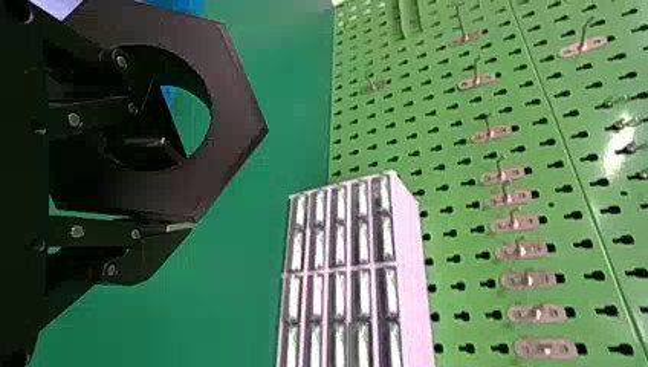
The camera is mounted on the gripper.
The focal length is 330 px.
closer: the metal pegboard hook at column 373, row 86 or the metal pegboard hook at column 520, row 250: The metal pegboard hook at column 520, row 250
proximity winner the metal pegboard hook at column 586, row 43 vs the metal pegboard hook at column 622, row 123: The metal pegboard hook at column 622, row 123
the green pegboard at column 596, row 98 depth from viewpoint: 59.8 cm
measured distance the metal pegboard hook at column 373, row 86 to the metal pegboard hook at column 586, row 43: 46.2 cm
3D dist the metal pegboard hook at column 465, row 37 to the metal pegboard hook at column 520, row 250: 54.5 cm
